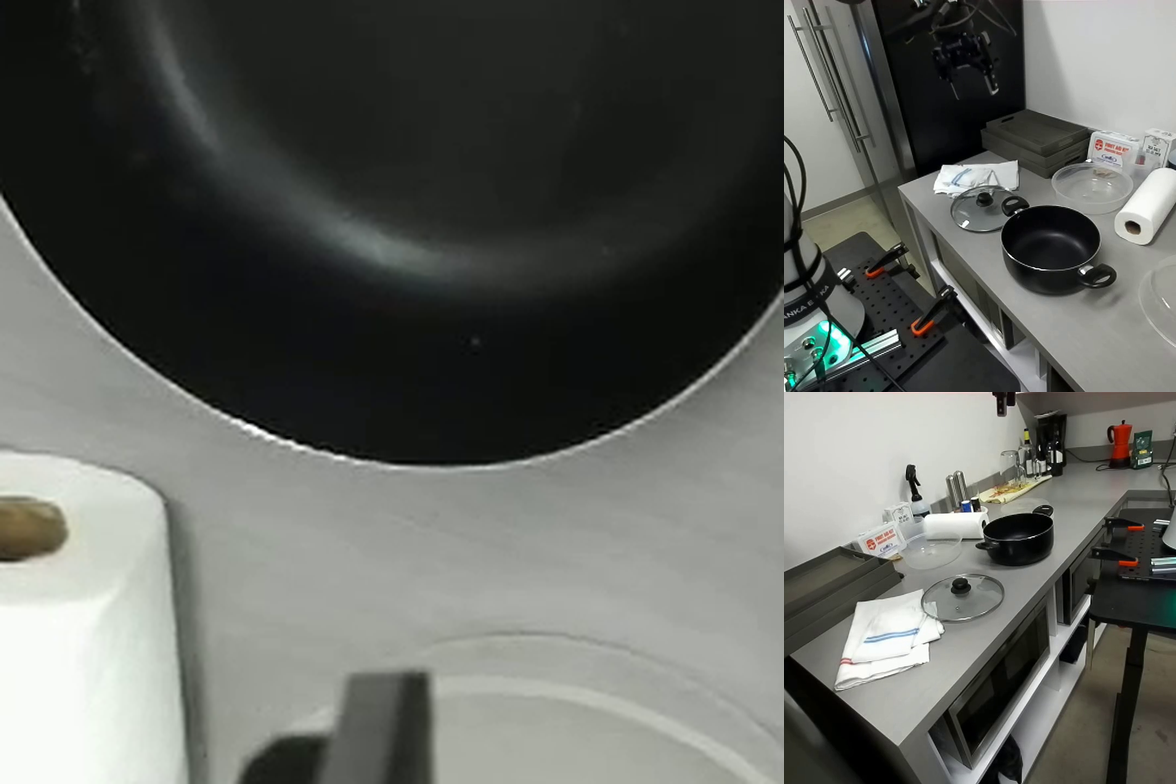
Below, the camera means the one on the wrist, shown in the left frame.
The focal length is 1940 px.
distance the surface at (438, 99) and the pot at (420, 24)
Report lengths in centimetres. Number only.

2.3

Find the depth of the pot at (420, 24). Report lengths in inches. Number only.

23.8

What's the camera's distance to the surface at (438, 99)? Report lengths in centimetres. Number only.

61.3

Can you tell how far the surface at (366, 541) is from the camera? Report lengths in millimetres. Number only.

710

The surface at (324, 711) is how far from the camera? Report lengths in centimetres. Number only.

75.1

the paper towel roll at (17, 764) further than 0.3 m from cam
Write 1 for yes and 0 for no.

1

